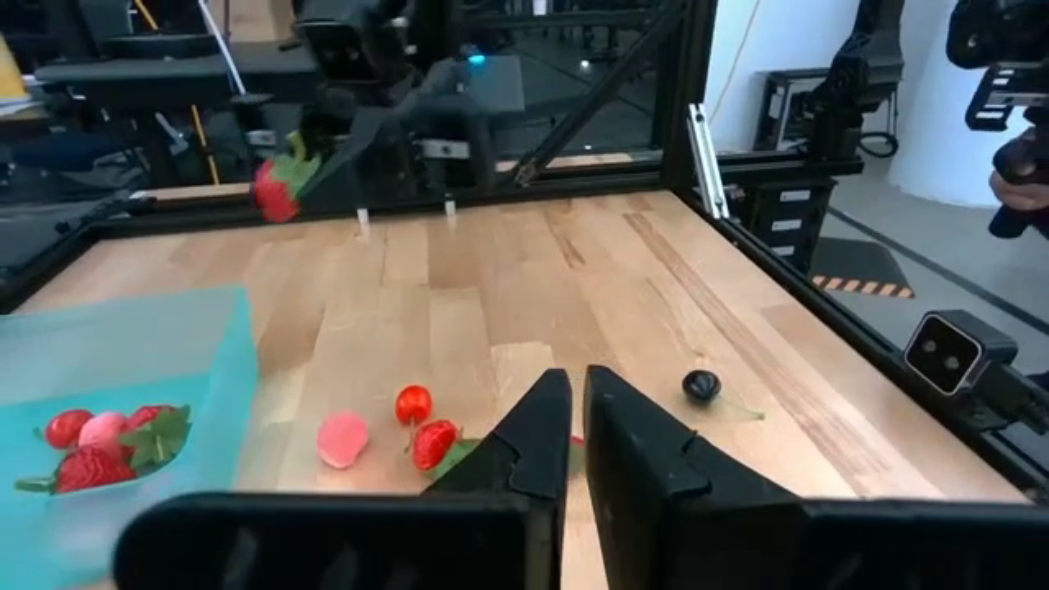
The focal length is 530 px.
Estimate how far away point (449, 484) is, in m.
0.062
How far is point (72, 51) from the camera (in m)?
0.900
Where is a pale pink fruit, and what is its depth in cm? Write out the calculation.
Position in the image: (345, 428)
Edges: (322, 425), (360, 452)
Apparent span = sqrt((360 - 322)**2 + (452 - 425)**2) = 47 px
Actual span ~ 2.8 cm
Depth = focal length * actual span / apparent span = 530 * 2.8 / 47 = 31.6 cm
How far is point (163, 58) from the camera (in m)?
0.910
